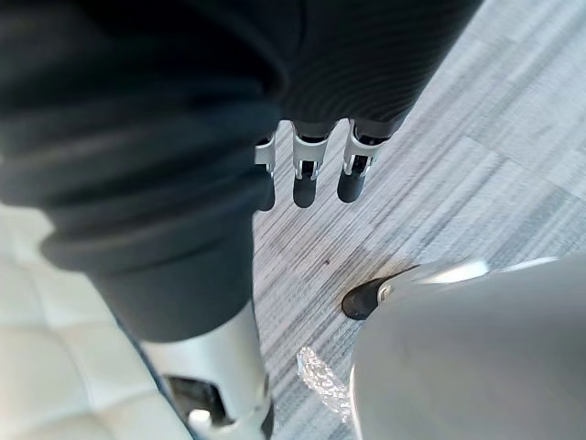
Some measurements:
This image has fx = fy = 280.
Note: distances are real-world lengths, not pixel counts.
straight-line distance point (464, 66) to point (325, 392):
74.7 centimeters
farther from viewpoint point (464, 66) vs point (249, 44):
Point (464, 66)
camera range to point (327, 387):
52.7 centimeters
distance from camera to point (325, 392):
52.6 centimeters
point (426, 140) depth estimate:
58.9 centimeters
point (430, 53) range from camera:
6.5 centimeters
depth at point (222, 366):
6.7 centimeters
